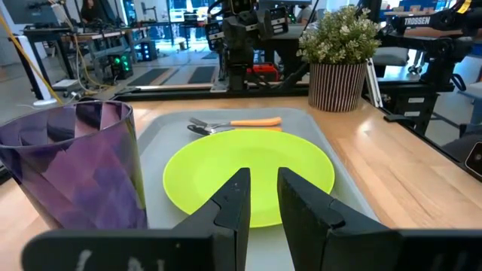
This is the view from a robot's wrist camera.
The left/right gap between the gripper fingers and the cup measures 4.6 in left.
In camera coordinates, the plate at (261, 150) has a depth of 16.3 in.
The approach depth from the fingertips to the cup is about 1.5 in.
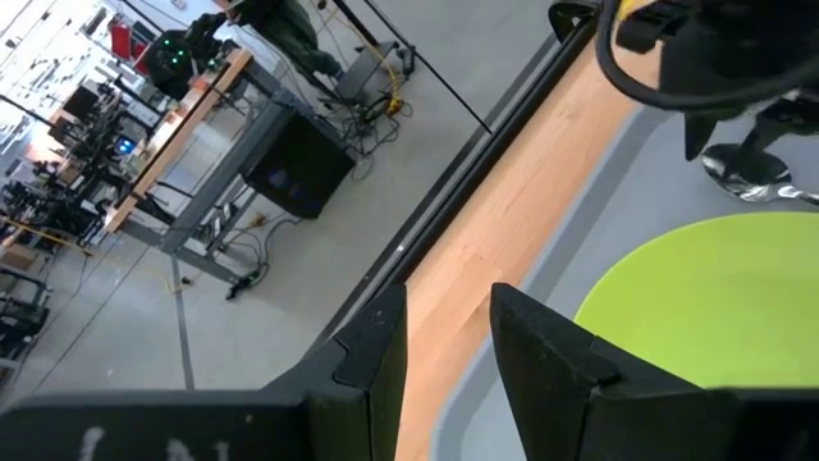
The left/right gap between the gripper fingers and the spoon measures 10.2 in right.
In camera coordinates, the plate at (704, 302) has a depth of 11.7 in.
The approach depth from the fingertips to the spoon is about 9.0 in.
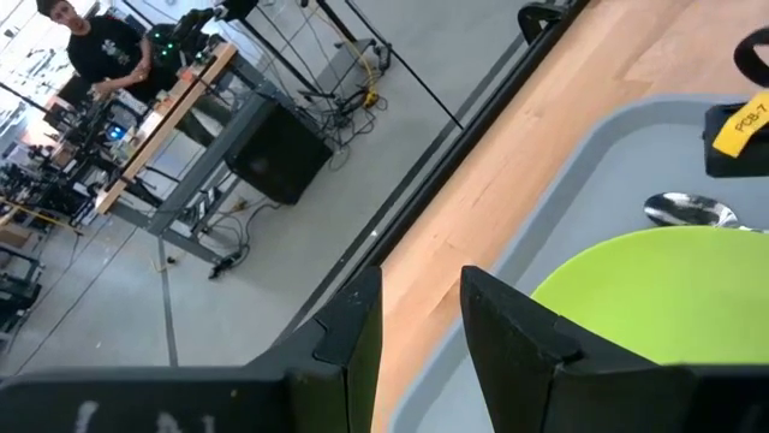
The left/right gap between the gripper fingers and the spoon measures 9.1 in right.
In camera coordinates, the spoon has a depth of 13.0 in.
